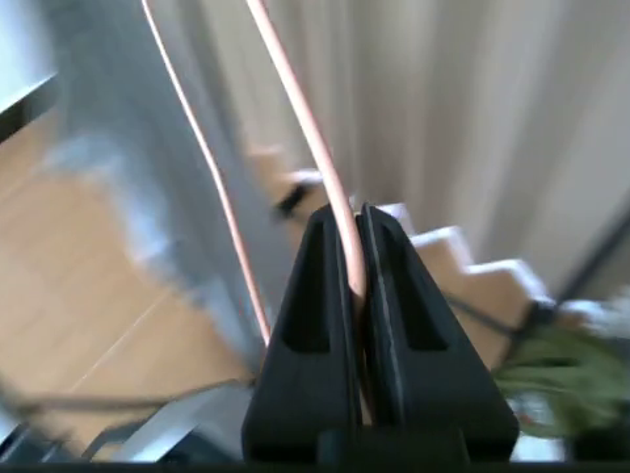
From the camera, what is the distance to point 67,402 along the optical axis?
107.2 cm

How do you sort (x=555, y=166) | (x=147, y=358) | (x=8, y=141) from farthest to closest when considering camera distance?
(x=8, y=141) > (x=147, y=358) > (x=555, y=166)

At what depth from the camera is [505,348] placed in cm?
101.5

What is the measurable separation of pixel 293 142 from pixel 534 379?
0.905 meters

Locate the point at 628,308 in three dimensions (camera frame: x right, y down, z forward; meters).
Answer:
(0.446, 0.102, 0.597)

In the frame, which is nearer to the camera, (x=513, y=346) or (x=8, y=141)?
(x=513, y=346)

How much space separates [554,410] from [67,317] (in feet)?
3.972

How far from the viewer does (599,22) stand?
56.7 centimetres

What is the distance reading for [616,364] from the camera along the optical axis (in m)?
0.503

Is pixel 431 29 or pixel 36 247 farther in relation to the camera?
pixel 36 247

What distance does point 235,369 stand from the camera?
1078 millimetres

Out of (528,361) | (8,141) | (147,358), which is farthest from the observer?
(8,141)

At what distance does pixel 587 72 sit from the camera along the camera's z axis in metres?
0.636

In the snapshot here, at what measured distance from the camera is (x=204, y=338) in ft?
3.662

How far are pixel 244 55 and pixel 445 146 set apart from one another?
1.673 feet

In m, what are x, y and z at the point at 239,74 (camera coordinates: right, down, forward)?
(-0.188, -0.406, 1.070)

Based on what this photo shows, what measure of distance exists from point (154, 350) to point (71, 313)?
0.976ft

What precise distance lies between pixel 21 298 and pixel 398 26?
49.68 inches

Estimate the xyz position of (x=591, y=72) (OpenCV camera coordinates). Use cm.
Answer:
(41.9, -24.8, 63.5)

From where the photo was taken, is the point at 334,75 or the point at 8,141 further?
the point at 8,141

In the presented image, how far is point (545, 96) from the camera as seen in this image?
0.672 m

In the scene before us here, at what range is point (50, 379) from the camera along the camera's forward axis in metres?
1.120

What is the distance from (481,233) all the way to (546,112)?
1.200ft
